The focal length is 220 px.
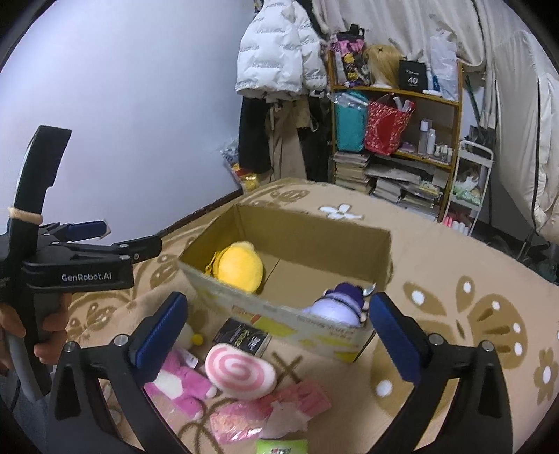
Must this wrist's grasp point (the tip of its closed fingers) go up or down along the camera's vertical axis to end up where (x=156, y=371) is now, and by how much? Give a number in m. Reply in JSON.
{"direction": "down", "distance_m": 0.020}

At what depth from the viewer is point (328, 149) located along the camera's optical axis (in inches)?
47.55

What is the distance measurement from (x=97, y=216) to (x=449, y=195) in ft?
5.983

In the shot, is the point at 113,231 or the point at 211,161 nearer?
the point at 113,231

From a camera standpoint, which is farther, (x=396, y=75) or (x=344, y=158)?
(x=344, y=158)

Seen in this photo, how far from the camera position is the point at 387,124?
0.824m

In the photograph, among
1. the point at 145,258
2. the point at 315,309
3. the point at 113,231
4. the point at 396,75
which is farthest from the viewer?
the point at 113,231

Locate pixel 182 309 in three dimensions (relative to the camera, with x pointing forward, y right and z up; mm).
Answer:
(97, -49, -40)

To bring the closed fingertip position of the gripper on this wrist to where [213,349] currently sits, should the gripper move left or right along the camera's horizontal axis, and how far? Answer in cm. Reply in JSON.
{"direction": "left", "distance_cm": 7.6}

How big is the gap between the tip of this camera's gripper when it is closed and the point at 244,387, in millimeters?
139

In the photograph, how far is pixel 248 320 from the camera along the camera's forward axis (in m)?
0.265

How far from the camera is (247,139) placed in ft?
3.700

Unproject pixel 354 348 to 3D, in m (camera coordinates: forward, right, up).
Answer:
(0.195, 0.080, -0.124)

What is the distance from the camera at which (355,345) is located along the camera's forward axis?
190mm

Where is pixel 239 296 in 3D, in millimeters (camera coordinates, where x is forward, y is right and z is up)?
(218, -41, -69)

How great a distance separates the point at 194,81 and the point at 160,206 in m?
0.768

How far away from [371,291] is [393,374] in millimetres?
128

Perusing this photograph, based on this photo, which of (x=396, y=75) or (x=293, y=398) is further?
(x=396, y=75)

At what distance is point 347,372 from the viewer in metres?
0.218

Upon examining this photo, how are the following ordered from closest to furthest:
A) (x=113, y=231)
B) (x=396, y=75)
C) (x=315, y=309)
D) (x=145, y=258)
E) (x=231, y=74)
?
(x=145, y=258), (x=315, y=309), (x=396, y=75), (x=113, y=231), (x=231, y=74)

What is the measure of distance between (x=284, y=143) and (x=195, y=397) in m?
1.223

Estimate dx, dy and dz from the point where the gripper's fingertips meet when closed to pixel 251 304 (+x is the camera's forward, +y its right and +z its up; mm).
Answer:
(90, -30, -41)

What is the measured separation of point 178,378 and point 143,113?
1.175 m

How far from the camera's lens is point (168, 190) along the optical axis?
113.1 centimetres

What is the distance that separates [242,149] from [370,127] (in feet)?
2.325

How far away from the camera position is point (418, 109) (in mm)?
853

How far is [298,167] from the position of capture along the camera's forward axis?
1.237 meters
